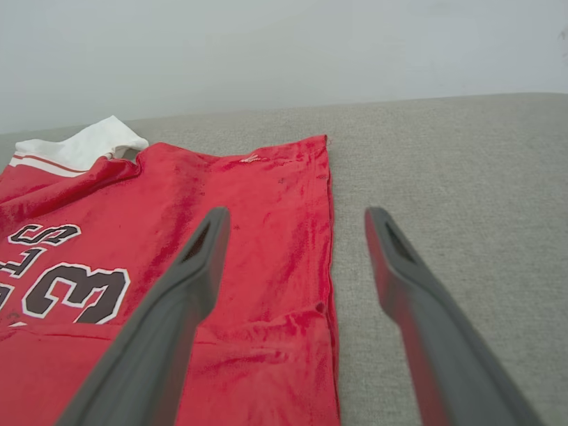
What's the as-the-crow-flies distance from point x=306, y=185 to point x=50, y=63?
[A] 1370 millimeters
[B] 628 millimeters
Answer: B
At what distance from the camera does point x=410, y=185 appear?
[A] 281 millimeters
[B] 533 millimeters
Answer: A
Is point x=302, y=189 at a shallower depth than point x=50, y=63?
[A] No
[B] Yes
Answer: B
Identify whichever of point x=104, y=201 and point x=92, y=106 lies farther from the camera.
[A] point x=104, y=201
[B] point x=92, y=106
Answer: B
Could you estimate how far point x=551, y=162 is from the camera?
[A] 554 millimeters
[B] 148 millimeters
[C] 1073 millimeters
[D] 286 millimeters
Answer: D
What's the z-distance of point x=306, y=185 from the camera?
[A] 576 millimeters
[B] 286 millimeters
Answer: B
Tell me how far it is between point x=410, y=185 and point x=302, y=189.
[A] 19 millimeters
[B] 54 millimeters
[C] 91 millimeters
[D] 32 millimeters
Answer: C
